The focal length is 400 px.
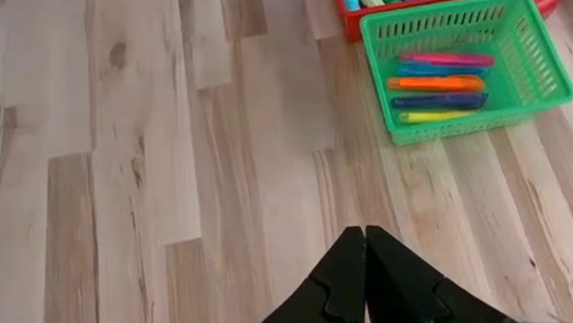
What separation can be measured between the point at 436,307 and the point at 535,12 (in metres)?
0.353

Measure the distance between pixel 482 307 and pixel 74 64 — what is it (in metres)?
0.452

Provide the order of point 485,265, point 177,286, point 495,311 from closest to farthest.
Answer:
point 495,311 < point 485,265 < point 177,286

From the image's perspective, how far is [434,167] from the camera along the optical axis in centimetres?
34.0

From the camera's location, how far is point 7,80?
1.392 feet

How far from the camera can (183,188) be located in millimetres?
361

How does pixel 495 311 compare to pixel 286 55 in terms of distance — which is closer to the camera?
pixel 495 311

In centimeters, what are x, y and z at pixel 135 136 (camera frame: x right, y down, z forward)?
(-13.8, -2.2, 38.5)

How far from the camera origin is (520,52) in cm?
33.8

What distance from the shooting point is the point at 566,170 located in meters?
0.323

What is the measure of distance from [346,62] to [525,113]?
0.170 m

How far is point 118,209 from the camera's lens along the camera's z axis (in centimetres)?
36.2

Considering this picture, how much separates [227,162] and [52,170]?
0.161m

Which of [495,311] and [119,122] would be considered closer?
[495,311]

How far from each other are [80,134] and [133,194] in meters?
0.084

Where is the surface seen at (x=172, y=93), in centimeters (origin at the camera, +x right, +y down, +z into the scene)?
(-10.8, -6.5, 39.7)

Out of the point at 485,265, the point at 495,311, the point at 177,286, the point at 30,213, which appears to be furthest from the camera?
the point at 30,213

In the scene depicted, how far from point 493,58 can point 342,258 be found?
354mm

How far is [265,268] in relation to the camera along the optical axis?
328 mm

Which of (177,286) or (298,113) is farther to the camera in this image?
(298,113)

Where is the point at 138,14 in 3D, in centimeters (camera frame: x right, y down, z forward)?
(-15.4, -15.4, 43.7)

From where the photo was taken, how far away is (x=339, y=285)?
0.227 ft

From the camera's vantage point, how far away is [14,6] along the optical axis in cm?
45.8
